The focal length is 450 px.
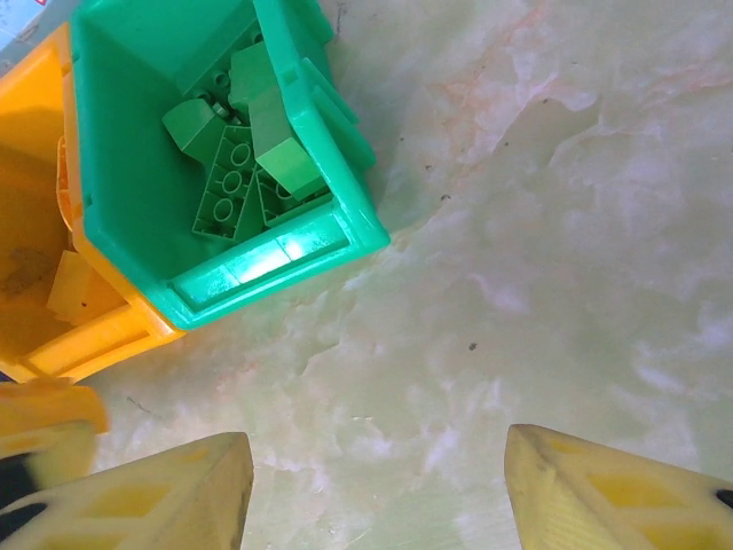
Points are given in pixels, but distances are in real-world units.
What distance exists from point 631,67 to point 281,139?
0.504 feet

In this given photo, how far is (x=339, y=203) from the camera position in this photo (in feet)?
0.595

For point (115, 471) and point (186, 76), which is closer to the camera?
point (115, 471)

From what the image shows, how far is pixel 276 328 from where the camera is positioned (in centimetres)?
24.4

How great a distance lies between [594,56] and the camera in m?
0.198

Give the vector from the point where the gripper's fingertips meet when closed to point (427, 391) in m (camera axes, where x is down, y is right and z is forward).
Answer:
(0.016, 0.025, 0.110)

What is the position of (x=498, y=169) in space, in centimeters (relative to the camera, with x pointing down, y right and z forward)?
(-5.0, 6.0, 20.8)

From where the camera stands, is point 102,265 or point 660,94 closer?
point 660,94

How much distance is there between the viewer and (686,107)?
0.179 meters

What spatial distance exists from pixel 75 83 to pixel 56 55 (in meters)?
0.036

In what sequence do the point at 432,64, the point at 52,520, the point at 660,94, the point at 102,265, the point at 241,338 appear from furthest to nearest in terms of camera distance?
the point at 241,338
the point at 432,64
the point at 102,265
the point at 660,94
the point at 52,520

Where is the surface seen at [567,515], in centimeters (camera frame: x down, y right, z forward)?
(3.5, 2.9, 6.5)

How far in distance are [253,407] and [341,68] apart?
198mm

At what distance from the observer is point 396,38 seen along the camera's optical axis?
24.5 cm

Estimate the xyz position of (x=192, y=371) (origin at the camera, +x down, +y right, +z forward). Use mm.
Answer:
(57, -105, 264)

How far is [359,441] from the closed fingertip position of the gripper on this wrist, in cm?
12.7

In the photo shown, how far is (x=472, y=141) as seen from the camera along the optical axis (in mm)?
215

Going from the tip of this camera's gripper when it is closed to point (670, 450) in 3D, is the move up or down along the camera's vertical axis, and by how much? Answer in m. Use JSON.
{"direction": "down", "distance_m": 0.028}

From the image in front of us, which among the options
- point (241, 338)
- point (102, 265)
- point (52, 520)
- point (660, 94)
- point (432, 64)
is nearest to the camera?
point (52, 520)

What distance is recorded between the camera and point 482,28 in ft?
0.734

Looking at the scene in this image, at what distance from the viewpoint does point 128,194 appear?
0.728ft

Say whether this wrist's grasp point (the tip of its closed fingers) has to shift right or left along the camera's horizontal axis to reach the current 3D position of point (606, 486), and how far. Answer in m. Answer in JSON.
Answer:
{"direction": "right", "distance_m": 0.036}

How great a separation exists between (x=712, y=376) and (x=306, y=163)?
177 millimetres

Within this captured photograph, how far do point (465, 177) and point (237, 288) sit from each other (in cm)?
12.1

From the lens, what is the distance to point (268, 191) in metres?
0.230

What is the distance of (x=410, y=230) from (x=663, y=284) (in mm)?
109

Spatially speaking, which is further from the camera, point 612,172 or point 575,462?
point 612,172
